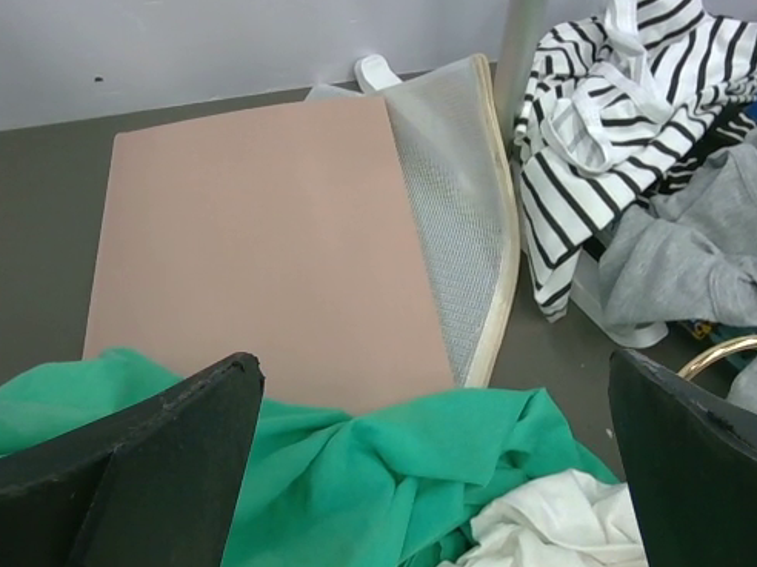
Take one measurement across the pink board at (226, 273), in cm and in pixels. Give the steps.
Real size ≈ 23.8 cm
Opposite edges: (92, 295), (419, 242)
Apparent size = √((419 - 92)² + (295 - 242)²) = 331 px
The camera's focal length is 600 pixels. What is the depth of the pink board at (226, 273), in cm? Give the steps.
Distance from the camera = focal length · real size / apparent size = 600 · 23.8 / 331 = 43.1 cm
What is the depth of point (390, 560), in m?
0.297
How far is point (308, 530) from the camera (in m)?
0.274
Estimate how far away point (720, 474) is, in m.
0.090
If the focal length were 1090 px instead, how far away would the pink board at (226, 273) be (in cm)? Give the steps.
Distance from the camera = focal length · real size / apparent size = 1090 · 23.8 / 331 = 78.4 cm
